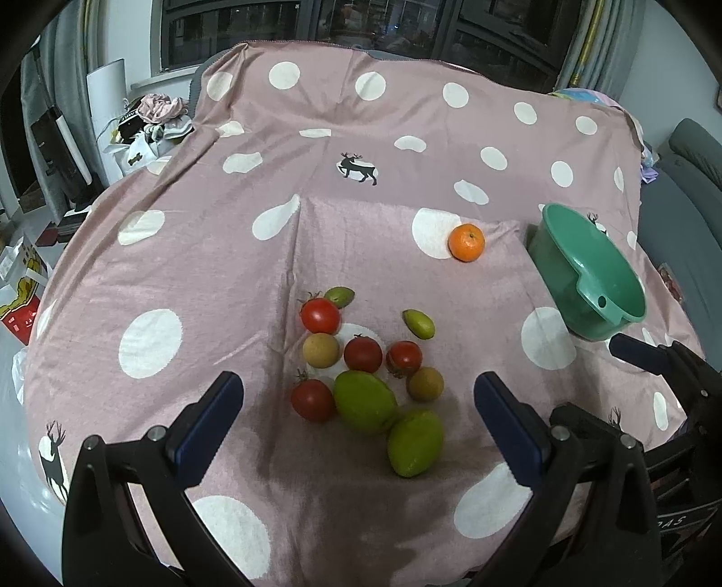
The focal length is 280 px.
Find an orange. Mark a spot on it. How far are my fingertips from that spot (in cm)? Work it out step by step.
Where the fingertips would meet: at (361, 367), depth ≈ 13.1 cm
Orange: at (466, 236), depth ≈ 29.6 cm
Ahead = object depth − fingertip depth = 29.6 − 13.1 = 16.5 cm
Right of the fingertips ≈ 11.9 cm
Down from the fingertips ≈ -10.2 cm
Straight-line distance = √(ahead² + right² + down²) = √(16.5² + 11.9² + (-10.2)²) = 22.8 cm
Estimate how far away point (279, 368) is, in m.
0.180
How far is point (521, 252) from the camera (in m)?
0.303
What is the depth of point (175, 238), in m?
0.264
